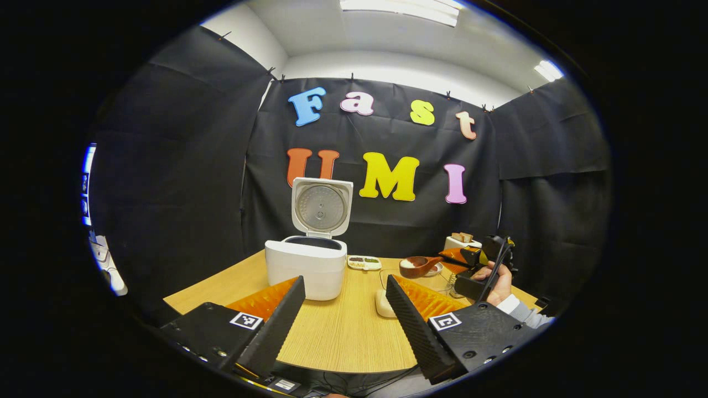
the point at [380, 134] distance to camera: 93.8 cm.
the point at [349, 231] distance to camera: 95.6 cm.
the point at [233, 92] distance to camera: 61.0 cm.
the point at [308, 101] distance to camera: 92.2 cm.
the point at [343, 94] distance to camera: 92.9 cm.
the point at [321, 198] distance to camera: 60.9 cm.
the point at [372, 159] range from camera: 94.4 cm.
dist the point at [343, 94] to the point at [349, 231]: 96.2 cm.
